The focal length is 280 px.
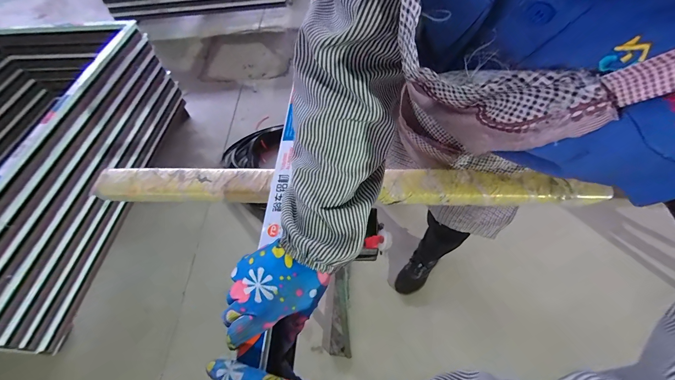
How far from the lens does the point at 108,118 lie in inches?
48.84

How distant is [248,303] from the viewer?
0.291 metres

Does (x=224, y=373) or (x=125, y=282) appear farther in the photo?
(x=125, y=282)

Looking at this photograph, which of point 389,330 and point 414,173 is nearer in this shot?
point 414,173

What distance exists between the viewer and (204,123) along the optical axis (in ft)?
6.408

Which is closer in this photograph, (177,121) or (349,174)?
(349,174)

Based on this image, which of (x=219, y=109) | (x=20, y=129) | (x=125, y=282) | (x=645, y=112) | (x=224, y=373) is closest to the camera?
(x=645, y=112)

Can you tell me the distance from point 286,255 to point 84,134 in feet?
4.194

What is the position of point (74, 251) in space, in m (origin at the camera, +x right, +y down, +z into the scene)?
(-1.005, 0.235, 1.082)

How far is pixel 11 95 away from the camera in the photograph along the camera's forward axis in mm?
1394

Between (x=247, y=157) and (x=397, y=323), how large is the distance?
1196 millimetres

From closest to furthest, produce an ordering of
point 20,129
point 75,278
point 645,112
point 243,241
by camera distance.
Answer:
point 645,112 < point 243,241 < point 75,278 < point 20,129

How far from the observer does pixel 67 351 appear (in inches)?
42.82

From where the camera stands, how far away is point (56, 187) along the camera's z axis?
3.339 ft

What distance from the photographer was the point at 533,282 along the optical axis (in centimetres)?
127.0

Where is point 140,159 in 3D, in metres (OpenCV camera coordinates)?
(-1.012, -0.156, 1.455)

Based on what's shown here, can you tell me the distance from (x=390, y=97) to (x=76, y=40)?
207.1cm

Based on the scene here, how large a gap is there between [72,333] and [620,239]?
221.8cm

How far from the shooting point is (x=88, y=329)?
115.9 centimetres

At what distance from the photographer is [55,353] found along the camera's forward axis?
3.451 feet

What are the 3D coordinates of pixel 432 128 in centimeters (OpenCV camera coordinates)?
(15.2, -9.9, 45.2)

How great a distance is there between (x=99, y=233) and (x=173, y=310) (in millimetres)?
518

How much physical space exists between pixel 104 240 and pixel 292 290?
128.7 cm
